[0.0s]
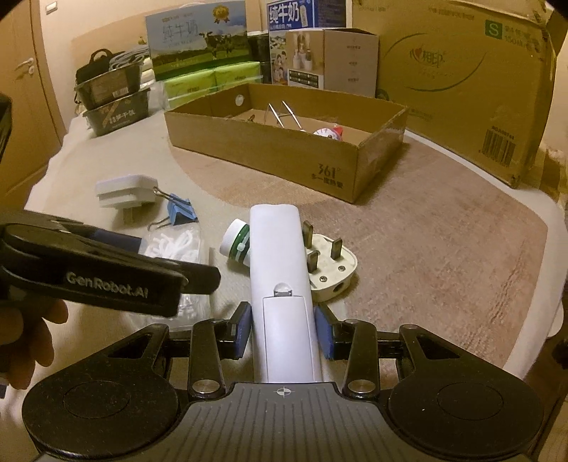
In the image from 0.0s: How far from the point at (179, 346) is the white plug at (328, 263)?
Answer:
13.3 centimetres
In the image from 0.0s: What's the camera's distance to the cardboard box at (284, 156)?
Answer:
28.8 centimetres
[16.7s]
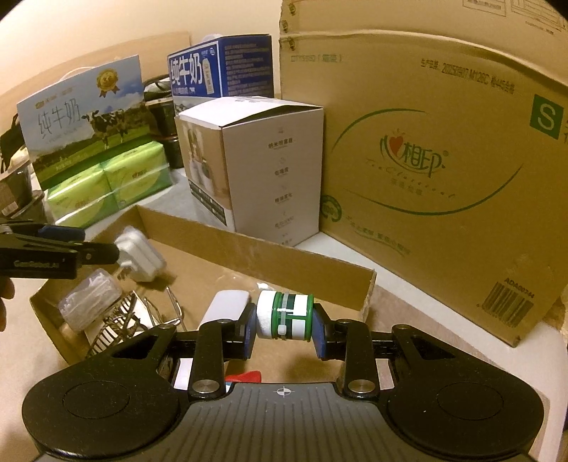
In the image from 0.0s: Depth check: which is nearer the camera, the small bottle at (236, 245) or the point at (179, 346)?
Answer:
the point at (179, 346)
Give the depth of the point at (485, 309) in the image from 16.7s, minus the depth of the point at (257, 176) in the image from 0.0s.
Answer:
-9.1 centimetres
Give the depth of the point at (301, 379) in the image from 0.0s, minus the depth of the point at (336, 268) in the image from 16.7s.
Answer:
-14.2 centimetres
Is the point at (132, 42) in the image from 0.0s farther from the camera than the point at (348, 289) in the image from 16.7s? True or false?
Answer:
true
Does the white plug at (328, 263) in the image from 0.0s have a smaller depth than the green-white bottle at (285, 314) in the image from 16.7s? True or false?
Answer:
false
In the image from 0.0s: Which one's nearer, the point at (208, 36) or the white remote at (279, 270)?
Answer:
the white remote at (279, 270)
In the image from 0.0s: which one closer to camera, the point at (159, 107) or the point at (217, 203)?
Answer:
the point at (217, 203)
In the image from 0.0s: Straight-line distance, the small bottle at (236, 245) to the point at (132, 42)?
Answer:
175.9 centimetres
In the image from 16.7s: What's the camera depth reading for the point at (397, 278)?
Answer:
31.5 centimetres
